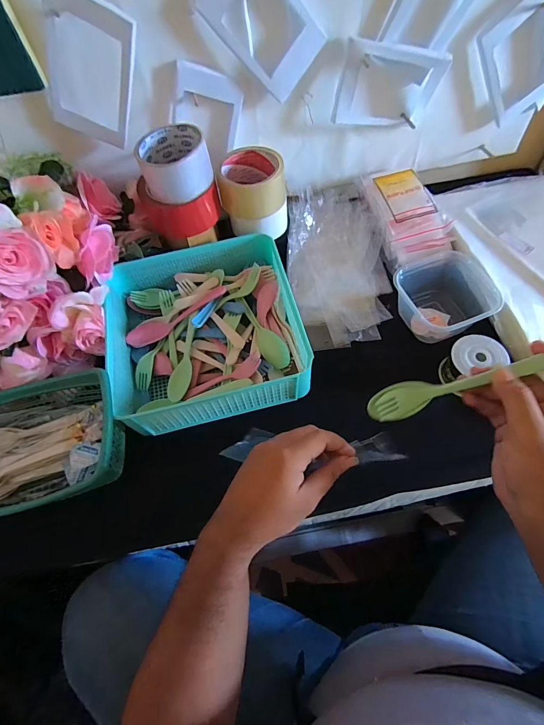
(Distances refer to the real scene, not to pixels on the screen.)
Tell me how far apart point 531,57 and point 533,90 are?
0.05m

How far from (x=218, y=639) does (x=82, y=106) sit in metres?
0.62

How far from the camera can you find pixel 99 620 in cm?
38.8

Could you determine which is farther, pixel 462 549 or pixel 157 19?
pixel 462 549

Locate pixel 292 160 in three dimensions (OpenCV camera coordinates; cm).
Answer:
(3.4, -32.0, 57.7)

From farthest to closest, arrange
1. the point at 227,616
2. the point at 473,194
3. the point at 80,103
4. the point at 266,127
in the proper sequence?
the point at 473,194 > the point at 266,127 > the point at 80,103 > the point at 227,616

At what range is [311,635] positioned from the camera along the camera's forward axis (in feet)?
1.41

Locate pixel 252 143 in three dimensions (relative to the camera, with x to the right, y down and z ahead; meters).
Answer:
(-0.028, -0.326, 0.545)

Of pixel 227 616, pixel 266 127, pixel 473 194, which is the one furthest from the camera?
pixel 473 194

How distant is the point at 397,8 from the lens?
0.46 meters

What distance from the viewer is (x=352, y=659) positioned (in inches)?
13.97

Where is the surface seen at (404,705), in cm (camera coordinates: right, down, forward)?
(11.0, 28.4, 26.6)

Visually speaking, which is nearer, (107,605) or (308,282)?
(107,605)

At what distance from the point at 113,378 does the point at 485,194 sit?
64.9 centimetres

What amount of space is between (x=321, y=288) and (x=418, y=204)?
20.3 cm

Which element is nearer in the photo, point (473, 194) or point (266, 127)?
point (266, 127)

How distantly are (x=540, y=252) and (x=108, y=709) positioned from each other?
80.4 centimetres

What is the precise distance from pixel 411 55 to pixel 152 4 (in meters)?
0.32

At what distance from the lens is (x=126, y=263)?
20.87 inches

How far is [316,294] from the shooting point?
0.54 metres

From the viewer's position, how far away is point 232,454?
1.298 ft

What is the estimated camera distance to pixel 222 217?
56.6cm

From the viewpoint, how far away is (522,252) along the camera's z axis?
52.2 centimetres
